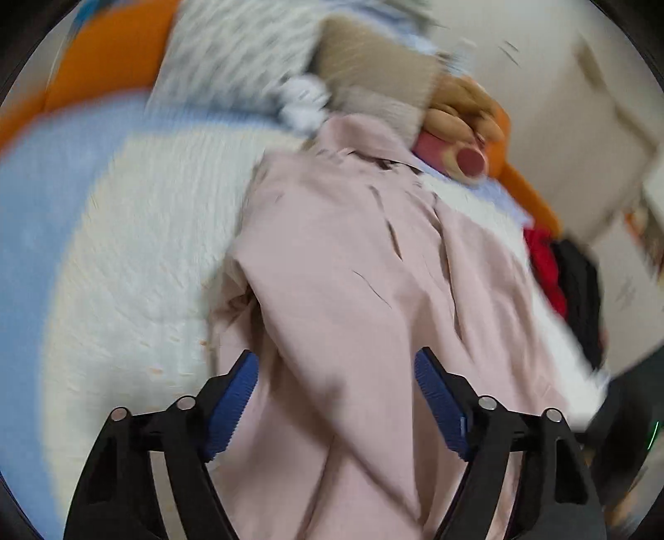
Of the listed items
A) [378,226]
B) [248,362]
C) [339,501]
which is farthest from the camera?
[378,226]

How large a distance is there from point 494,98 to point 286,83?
1.342 meters

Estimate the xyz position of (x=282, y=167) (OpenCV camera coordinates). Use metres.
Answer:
(-0.075, -0.170, 0.334)

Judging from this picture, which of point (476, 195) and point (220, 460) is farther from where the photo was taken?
point (476, 195)

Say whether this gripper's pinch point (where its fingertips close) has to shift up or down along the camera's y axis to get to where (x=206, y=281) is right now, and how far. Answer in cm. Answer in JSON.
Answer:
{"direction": "up", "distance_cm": 4.0}

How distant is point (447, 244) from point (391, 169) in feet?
0.736

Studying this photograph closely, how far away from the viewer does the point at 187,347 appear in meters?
0.190

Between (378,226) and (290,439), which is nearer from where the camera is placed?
(290,439)

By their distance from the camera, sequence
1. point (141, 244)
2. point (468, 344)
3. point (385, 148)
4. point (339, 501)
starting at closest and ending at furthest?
1. point (339, 501)
2. point (141, 244)
3. point (468, 344)
4. point (385, 148)

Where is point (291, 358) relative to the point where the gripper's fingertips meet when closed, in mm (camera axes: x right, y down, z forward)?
(-30, 15, 40)

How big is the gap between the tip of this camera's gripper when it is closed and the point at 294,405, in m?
0.077

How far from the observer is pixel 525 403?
256mm

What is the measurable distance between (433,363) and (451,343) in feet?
0.583

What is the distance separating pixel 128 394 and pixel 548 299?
83.7 cm

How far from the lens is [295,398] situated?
17.8 centimetres

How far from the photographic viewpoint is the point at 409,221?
1.215 ft

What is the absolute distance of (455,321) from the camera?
294mm

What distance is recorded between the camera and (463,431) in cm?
6.1

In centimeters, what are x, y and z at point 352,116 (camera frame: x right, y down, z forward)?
(4.2, -38.8, 49.3)

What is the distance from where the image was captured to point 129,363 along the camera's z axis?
0.158 metres

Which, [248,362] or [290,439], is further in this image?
[290,439]

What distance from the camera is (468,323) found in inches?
11.53

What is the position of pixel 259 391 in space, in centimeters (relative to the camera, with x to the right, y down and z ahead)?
(-5.6, 7.9, 17.4)

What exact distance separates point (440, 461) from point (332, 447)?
0.099 meters

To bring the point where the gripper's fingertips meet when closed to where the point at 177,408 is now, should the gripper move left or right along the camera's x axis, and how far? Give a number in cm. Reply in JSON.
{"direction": "left", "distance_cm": 4.9}

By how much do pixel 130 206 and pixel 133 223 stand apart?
0.112ft

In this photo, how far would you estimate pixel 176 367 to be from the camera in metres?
0.176
